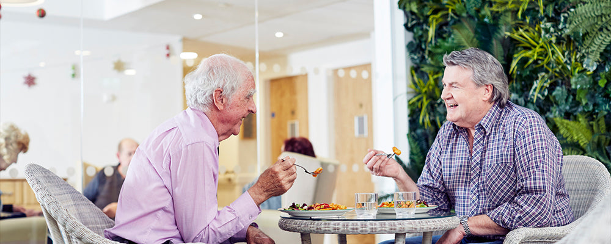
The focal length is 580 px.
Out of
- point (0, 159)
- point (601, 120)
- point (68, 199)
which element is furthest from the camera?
point (0, 159)

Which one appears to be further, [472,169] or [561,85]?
[561,85]

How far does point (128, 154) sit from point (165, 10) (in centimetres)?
115

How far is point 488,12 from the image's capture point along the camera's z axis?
381cm

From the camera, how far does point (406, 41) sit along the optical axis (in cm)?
445

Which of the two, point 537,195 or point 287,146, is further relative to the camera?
point 287,146

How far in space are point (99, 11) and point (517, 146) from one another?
131 inches

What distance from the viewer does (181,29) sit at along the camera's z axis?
4574 mm

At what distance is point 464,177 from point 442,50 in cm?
175

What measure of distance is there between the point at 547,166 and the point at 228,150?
9.56 ft

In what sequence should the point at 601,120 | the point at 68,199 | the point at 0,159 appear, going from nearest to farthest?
the point at 68,199
the point at 601,120
the point at 0,159

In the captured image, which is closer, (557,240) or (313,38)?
(557,240)

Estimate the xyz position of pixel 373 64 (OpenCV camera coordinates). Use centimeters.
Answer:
(55, -46, 474)

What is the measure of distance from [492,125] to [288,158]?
2.82 ft

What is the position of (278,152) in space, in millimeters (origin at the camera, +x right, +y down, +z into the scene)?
(-214, 243, 4703)

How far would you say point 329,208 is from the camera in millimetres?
2035

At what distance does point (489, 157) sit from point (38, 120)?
3.21m

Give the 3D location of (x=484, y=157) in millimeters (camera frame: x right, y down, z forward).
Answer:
(711, 140, 2326)

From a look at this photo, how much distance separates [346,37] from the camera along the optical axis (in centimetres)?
474

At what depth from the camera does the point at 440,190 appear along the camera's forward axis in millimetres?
2516

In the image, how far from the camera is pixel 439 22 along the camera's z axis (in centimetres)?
418

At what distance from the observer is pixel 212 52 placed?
464 cm

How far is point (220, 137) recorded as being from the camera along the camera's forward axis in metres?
2.11
